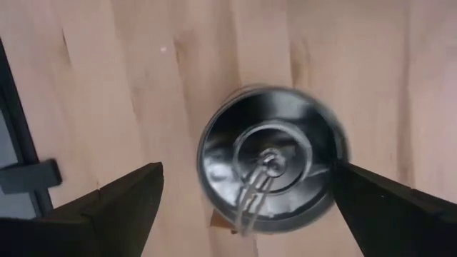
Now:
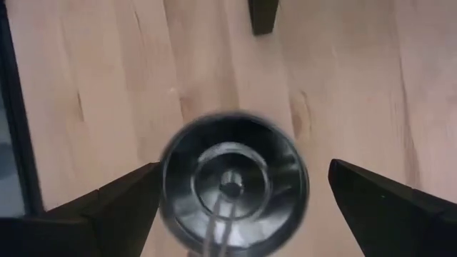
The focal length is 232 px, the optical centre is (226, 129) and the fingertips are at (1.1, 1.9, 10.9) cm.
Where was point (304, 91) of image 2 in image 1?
[305, 36]
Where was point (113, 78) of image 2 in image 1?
[102, 20]
